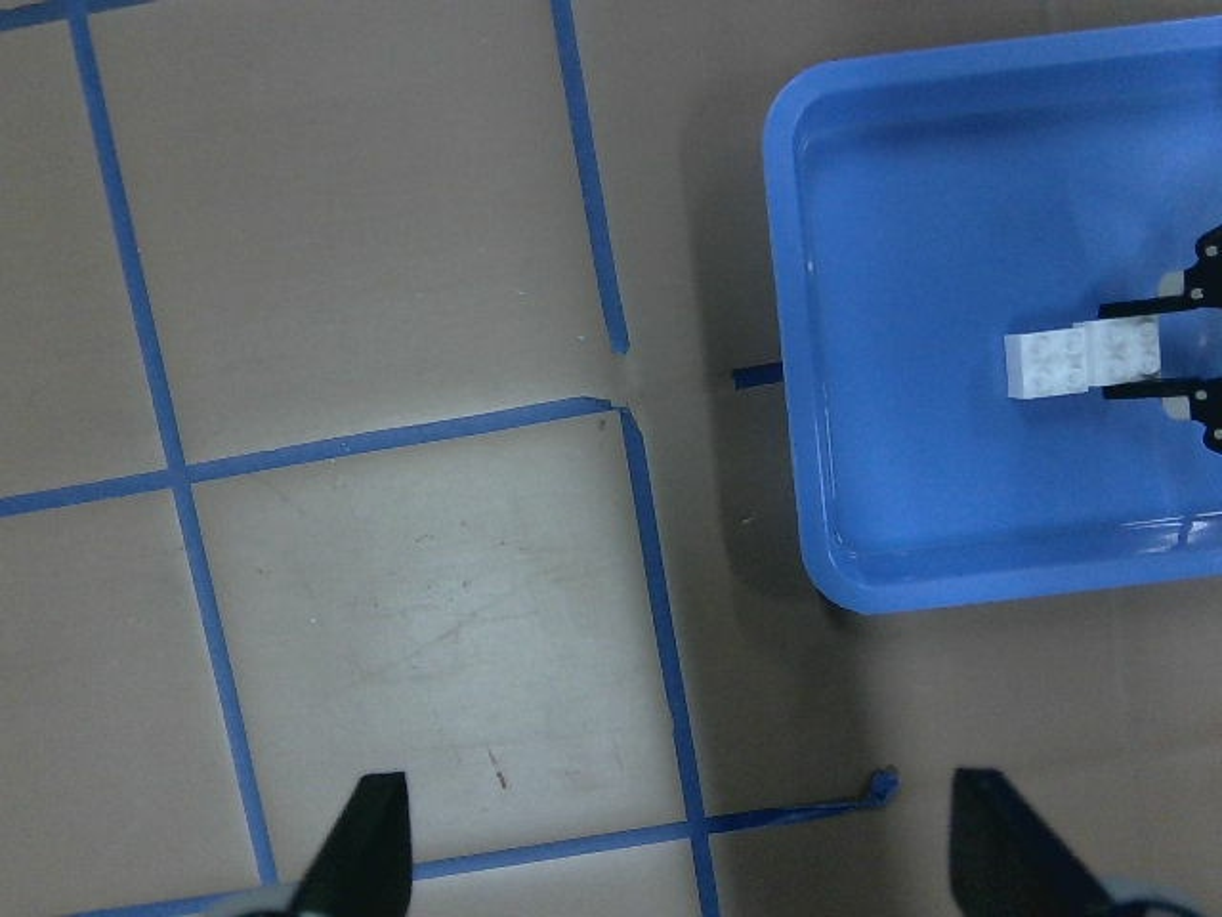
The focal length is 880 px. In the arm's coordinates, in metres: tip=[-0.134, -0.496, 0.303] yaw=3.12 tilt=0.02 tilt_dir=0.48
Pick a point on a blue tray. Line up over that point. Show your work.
Blue tray: at (969, 195)
Going straight down, the gripper lands at: (648, 502)
Offset right in the image: about 0.164 m
Offset up in the image: about 0.158 m
Image right, in the arm's axes = (cos(yaw), sin(yaw)) = (cos(3.12), sin(3.12)) = (-1.000, 0.022)
Image up, in the arm's axes = (-sin(yaw), cos(yaw)) = (-0.022, -1.000)
Move = offset right * image right + offset up * image up = 0.164 * (-1.000, 0.022) + 0.158 * (-0.022, -1.000) = (-0.167, -0.154) m
Target = tip + move = (-0.134, -0.496) + (-0.167, -0.154) = (-0.301, -0.650) m
Distance to move = sqrt((-0.167)^2 + (-0.154)^2) = 0.227 m
Lined up before moving (within 0.02 m)? 0.227 >= 0.02, so no
